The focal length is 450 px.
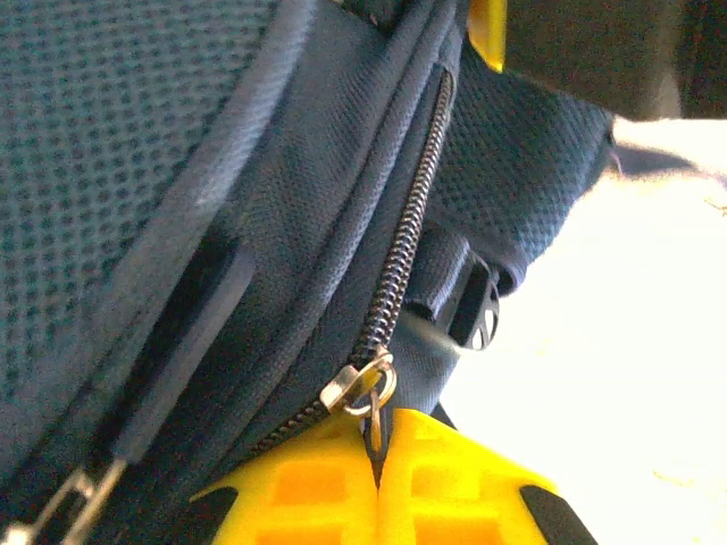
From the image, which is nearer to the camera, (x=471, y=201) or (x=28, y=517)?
(x=28, y=517)

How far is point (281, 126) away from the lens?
85mm

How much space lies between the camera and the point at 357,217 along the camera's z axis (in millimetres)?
86

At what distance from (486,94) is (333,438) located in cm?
9.1

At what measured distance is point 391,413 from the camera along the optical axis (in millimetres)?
90

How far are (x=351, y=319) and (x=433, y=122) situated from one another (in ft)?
0.150

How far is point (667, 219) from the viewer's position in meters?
0.274

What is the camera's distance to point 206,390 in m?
0.076

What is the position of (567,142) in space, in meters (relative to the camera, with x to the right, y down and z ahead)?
(0.052, -0.033, 0.112)

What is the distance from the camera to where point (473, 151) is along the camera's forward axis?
0.112 meters

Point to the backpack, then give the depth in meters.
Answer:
(172, 172), 0.072 meters

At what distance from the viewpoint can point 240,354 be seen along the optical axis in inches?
3.07

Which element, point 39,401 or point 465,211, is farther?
point 465,211

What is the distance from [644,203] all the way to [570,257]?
0.071 metres

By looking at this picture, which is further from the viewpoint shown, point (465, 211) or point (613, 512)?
point (613, 512)

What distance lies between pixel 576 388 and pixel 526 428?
0.128 ft

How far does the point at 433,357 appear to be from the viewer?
0.107 m

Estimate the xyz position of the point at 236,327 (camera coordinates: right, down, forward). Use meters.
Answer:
(-0.022, 0.010, 0.079)
